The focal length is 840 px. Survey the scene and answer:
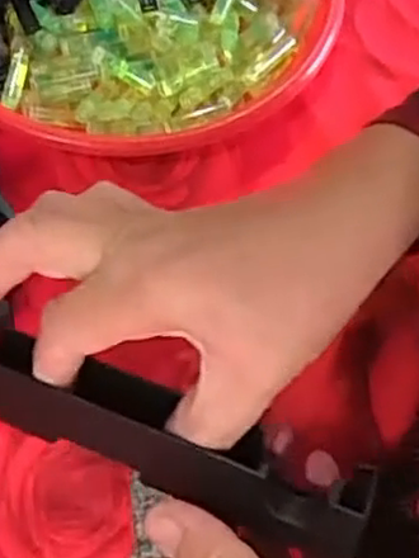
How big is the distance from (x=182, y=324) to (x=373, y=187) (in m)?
0.085

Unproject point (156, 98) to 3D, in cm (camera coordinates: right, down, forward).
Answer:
(-3.0, -10.2, 46.6)

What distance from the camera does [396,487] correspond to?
42.6 cm

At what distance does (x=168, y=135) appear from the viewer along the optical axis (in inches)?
17.72

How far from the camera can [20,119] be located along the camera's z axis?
44.0cm

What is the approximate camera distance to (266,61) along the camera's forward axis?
48.4cm

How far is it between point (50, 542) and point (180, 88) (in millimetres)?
246

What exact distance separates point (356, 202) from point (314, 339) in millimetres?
50

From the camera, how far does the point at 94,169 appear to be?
17.94 inches

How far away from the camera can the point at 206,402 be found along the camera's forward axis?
0.997 feet

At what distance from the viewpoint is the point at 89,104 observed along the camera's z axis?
1.497ft

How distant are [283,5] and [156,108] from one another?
108 mm

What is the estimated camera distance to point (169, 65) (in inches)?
18.51

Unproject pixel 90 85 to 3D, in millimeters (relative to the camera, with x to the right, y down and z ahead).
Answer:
(-67, -110, 468)

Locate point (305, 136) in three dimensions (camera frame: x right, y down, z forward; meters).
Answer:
(0.054, -0.082, 0.483)

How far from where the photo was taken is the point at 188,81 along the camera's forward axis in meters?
0.470
